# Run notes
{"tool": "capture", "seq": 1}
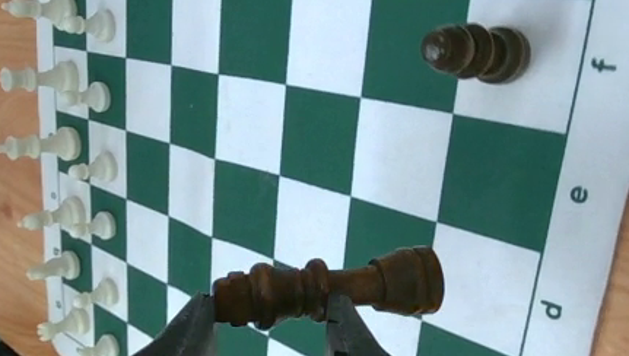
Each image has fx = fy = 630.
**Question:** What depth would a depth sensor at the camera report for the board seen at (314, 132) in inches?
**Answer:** ~9.7 inches

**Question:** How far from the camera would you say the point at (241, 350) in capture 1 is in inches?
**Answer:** ~11.4 inches

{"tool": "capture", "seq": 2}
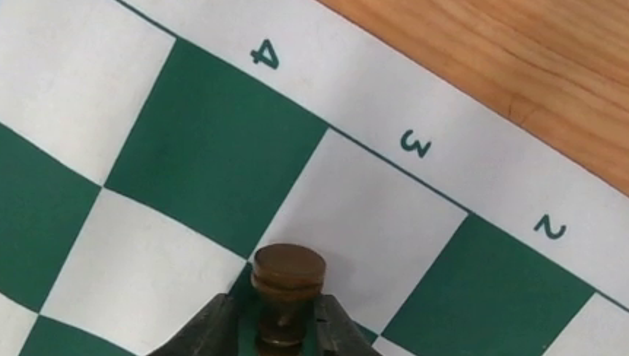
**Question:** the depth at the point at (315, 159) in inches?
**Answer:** ~5.5 inches

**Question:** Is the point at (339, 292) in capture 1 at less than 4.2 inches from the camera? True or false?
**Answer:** false

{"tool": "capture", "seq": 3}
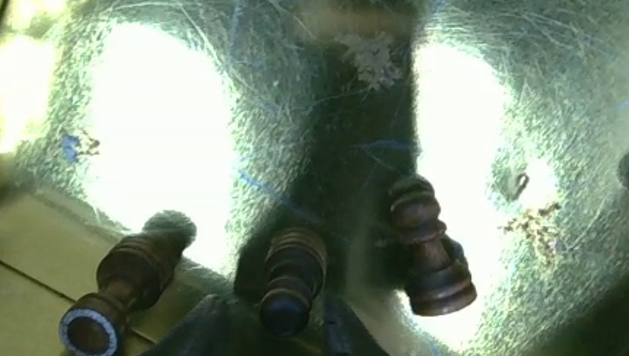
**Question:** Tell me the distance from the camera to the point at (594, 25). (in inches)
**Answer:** ~5.3 inches

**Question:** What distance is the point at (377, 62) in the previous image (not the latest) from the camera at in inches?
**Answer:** ~5.3 inches

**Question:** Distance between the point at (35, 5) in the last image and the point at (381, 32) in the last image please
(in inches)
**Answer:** ~3.0 inches

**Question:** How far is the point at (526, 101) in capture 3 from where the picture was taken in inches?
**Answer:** ~5.5 inches

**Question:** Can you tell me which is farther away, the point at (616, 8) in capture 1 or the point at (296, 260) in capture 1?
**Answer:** the point at (296, 260) in capture 1

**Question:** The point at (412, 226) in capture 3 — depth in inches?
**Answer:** ~5.6 inches

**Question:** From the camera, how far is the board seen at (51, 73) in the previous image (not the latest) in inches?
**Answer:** ~5.4 inches

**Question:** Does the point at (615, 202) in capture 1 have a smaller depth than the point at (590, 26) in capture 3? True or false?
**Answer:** false

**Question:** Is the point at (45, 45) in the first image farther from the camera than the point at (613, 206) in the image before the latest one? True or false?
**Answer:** true

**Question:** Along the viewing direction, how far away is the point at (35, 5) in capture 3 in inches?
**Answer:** ~5.6 inches

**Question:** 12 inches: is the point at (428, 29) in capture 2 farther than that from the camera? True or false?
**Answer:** false

